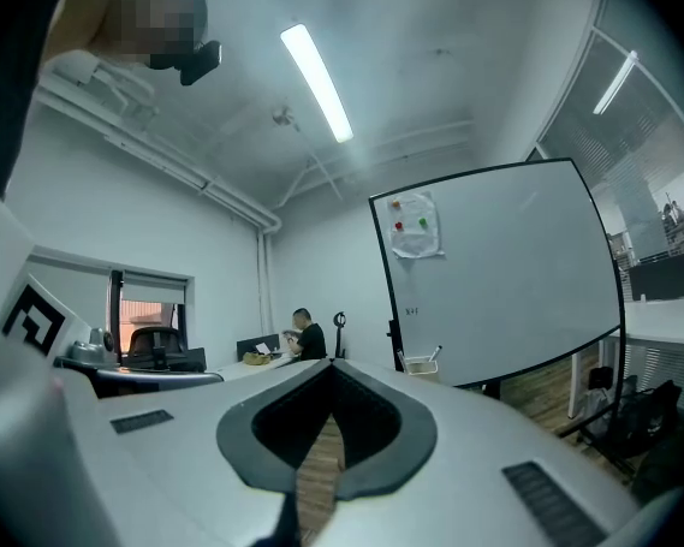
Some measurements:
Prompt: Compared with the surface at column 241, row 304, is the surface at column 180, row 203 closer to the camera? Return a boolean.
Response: true

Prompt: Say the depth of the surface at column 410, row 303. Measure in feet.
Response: 2.2

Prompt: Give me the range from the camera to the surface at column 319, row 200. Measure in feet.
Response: 9.3

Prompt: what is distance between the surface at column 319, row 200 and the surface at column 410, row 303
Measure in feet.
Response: 8.6

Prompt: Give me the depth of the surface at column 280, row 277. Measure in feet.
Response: 9.1

